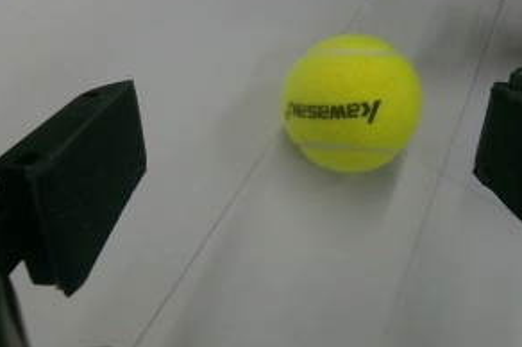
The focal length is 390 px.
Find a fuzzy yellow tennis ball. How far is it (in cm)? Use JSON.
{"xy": [353, 95], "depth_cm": 16.2}
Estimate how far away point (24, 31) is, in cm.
21.5
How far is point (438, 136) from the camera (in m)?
0.237
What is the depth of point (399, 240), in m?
0.199
